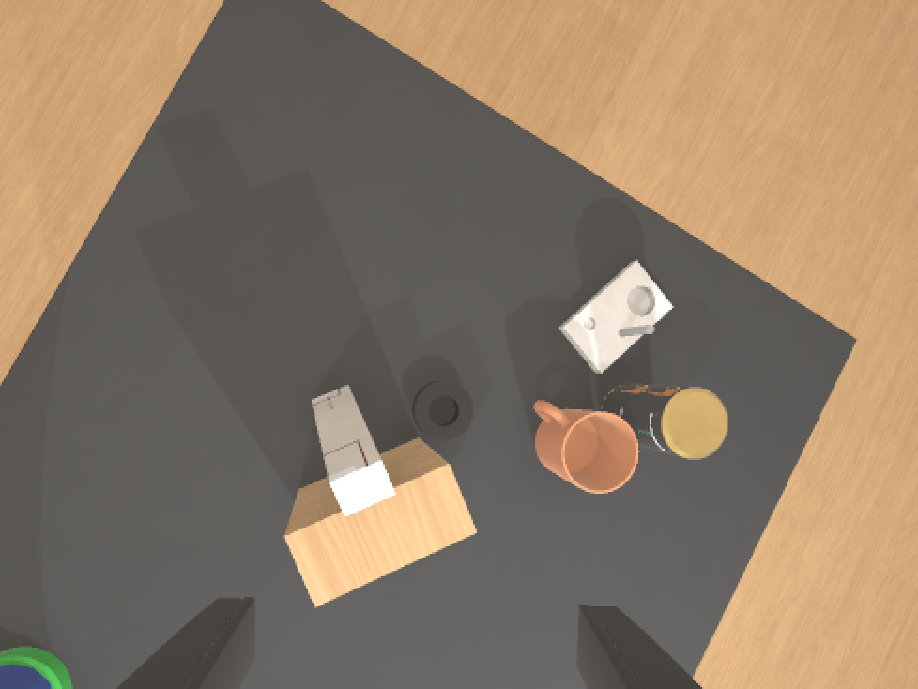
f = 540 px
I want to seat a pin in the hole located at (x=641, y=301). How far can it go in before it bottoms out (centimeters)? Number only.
1.2
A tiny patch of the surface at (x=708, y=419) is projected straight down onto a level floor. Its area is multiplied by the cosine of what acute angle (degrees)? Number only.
0
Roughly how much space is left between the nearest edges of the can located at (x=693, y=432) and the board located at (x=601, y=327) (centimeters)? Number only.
2.6
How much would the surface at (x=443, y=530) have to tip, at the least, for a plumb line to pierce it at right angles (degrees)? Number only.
0
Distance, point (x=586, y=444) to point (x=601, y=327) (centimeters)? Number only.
13.0
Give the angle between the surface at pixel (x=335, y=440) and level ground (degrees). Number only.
72
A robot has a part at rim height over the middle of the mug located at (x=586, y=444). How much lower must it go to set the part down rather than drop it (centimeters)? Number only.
7.5
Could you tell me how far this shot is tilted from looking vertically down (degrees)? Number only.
13
